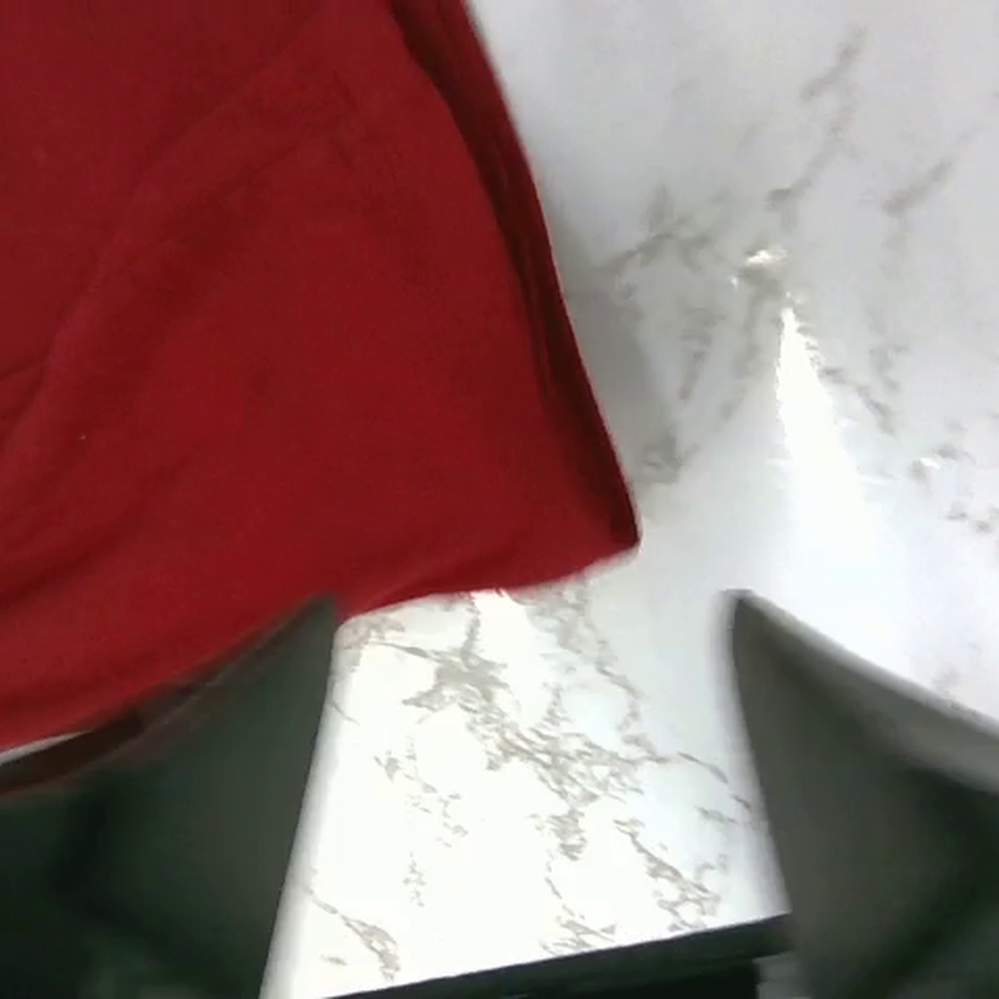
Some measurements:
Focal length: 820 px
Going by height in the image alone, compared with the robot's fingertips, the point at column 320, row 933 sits lower.
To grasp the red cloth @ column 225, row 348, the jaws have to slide left.
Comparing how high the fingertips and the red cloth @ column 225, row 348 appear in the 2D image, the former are lower.
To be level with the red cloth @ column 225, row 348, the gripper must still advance 96 mm.
